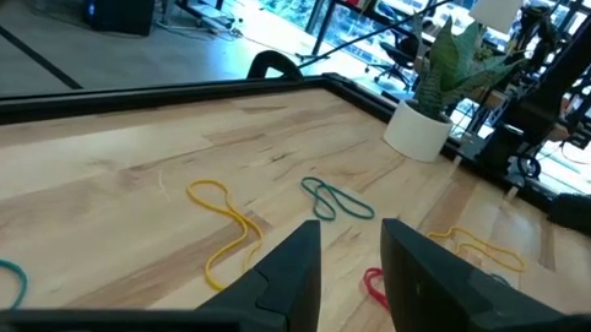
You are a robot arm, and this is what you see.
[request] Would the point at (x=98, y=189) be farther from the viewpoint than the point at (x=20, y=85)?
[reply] no
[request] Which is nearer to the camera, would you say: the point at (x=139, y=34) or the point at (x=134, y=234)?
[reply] the point at (x=134, y=234)
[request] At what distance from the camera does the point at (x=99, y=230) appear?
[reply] 0.290 m
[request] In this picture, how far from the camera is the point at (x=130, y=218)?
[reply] 0.311 m
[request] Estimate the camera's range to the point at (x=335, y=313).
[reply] 0.298 m
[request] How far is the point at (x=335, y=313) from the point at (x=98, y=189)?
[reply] 0.212 m
